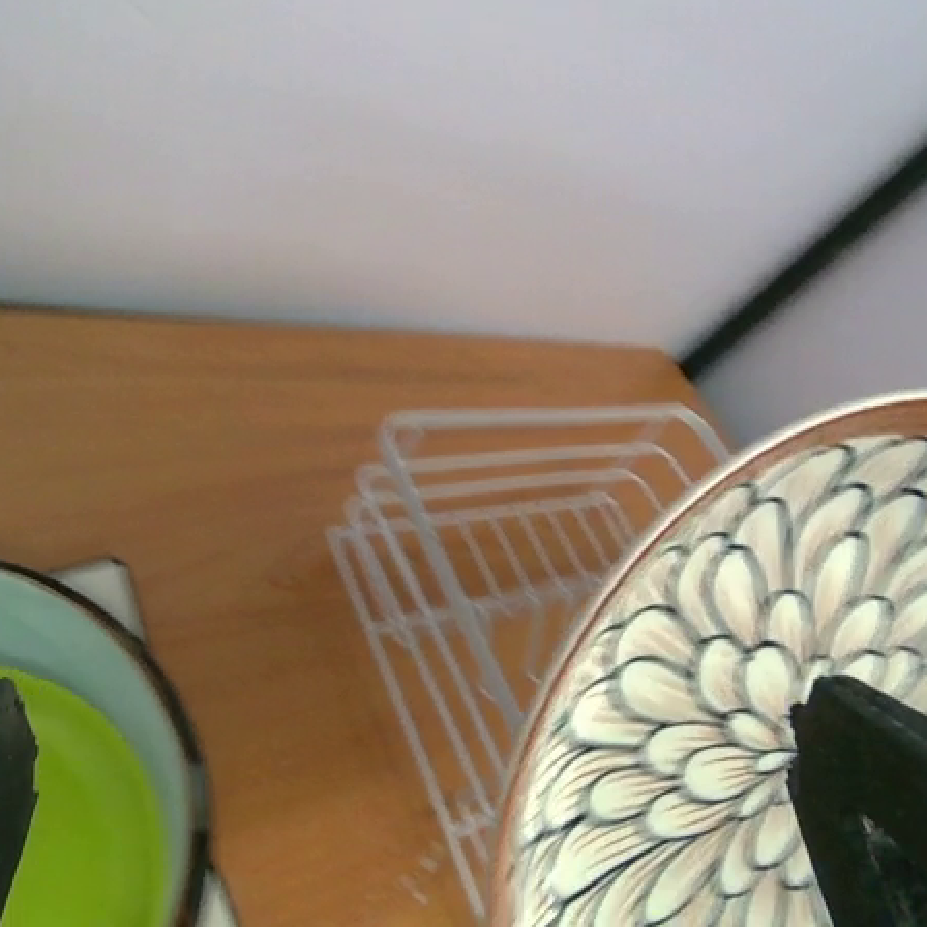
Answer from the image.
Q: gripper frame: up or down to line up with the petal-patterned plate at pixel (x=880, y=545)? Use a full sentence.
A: To aim directly at the petal-patterned plate at pixel (x=880, y=545), the end effector must shift, in its own frame, down.
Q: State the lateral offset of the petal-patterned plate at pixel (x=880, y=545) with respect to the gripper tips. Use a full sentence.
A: The side offset from the fingertips to the petal-patterned plate at pixel (x=880, y=545) works out to 12.7 cm right.
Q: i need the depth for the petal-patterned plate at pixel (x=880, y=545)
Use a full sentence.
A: The camera is separated from the petal-patterned plate at pixel (x=880, y=545) by 21.5 cm.
